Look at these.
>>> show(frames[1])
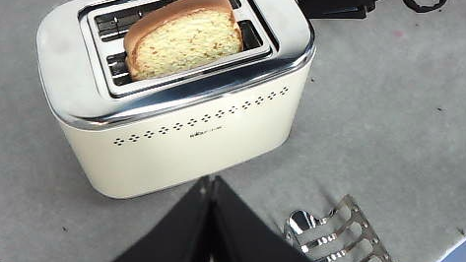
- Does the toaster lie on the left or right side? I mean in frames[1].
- Left
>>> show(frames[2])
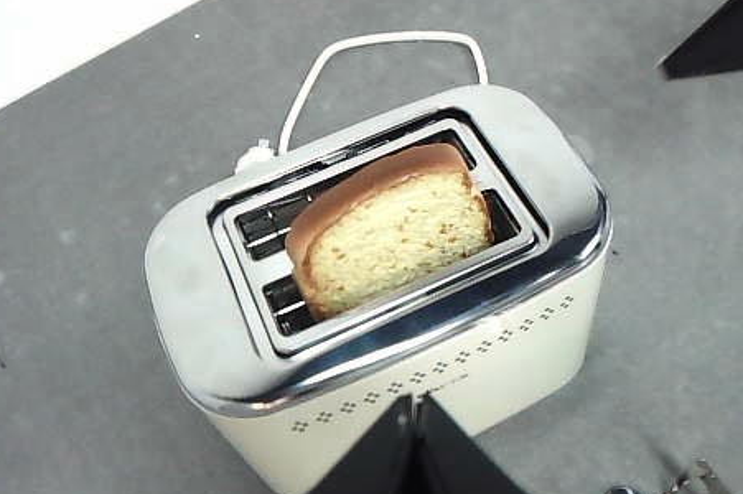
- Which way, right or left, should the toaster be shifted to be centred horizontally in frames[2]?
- Left
